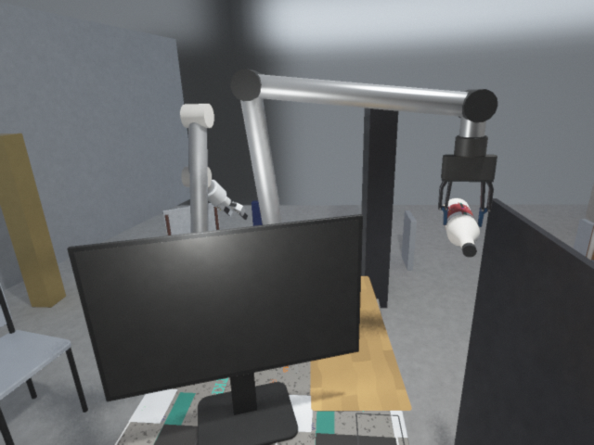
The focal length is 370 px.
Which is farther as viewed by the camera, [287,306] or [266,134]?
[266,134]

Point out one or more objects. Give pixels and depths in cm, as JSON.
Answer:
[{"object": "monitor", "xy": [223, 315], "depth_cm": 76.0}, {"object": "bottle", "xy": [462, 226], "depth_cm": 91.1}]

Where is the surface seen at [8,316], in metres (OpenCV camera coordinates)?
(-1.565, 0.512, 2.010)

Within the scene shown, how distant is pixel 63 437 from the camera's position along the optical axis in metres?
1.935

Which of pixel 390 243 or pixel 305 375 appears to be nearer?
pixel 305 375

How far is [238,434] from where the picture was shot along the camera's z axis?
81.2 centimetres

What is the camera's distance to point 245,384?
2.758ft

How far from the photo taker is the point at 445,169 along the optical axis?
0.923 meters

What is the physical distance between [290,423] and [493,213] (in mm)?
864

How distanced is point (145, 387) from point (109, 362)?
9.2 centimetres

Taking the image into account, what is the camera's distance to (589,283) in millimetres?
729

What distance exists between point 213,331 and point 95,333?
22.2 cm

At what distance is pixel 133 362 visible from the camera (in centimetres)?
74.4

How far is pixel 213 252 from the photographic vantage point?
2.338 feet

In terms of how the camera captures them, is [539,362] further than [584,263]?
Yes

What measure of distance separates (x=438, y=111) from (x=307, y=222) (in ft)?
1.387

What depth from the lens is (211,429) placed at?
82.6cm

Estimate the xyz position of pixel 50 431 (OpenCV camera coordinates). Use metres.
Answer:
(-1.312, 1.114, 1.970)
